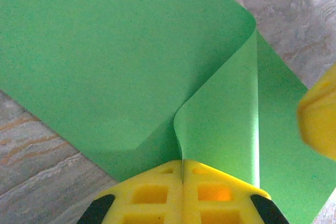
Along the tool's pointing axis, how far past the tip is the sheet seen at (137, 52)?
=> 17 millimeters
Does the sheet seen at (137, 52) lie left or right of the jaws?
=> left
